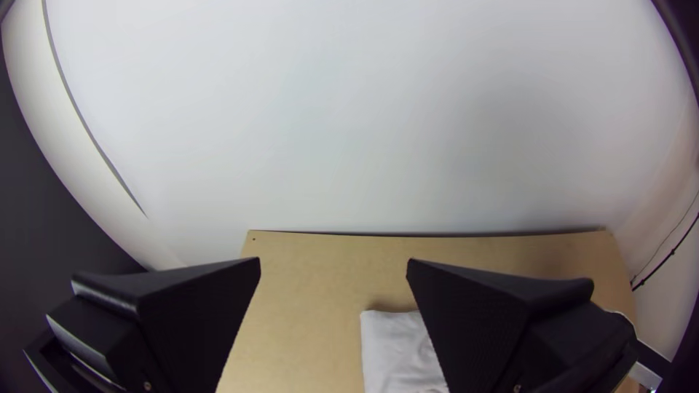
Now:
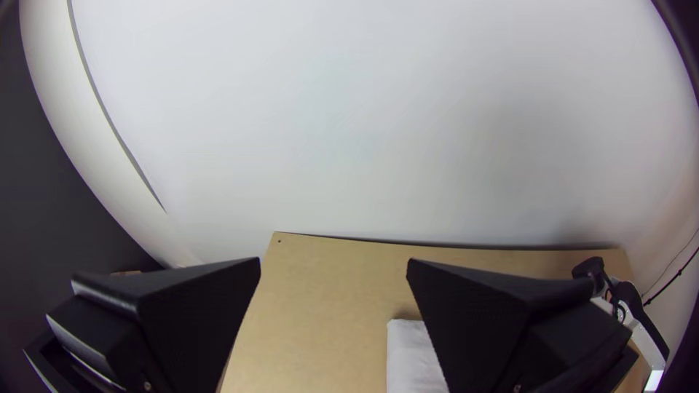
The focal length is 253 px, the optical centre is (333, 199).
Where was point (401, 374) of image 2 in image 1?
[378, 366]
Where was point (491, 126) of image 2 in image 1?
[452, 112]
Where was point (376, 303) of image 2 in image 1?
[350, 296]
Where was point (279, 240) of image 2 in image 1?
[253, 238]
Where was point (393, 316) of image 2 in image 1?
[366, 307]
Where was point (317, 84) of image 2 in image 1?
[273, 82]
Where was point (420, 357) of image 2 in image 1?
[396, 348]
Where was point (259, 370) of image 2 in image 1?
[239, 366]
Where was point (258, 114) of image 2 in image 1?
[221, 115]
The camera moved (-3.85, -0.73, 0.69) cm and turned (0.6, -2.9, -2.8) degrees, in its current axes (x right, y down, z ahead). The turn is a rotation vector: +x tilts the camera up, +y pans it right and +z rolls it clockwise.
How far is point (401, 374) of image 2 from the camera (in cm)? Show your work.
Match in image 1: (378, 366)
Lens distortion: too large to triangulate
Depth by eye ≈ 36.1 cm
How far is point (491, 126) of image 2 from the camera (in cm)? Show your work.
Match in image 1: (452, 112)
Lens distortion: too large to triangulate
Depth by eye ≈ 31.8 cm
